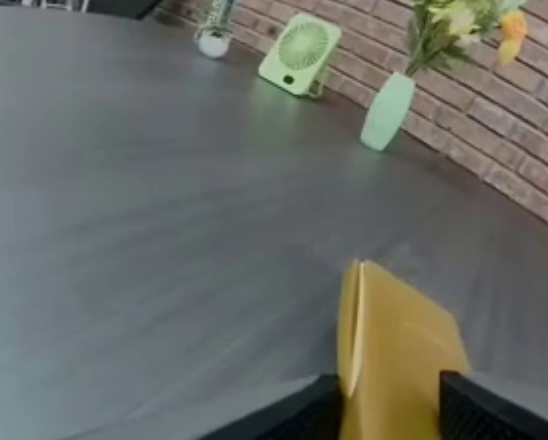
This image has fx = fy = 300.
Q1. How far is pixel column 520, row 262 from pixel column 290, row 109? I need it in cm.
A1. approximately 43.4cm

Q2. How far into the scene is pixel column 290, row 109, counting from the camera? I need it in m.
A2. approximately 0.512m

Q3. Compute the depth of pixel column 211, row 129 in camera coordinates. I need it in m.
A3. approximately 0.333m

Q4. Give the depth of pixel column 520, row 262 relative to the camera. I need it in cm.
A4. approximately 29.5cm

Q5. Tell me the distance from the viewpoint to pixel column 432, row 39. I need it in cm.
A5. approximately 34.7cm

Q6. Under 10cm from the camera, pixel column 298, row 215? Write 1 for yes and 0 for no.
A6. 0

